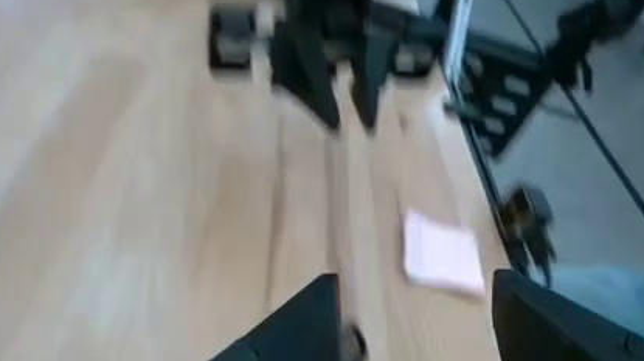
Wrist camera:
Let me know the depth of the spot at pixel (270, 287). 14 in
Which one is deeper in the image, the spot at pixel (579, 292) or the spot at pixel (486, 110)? the spot at pixel (486, 110)
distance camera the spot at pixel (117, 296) 13 in
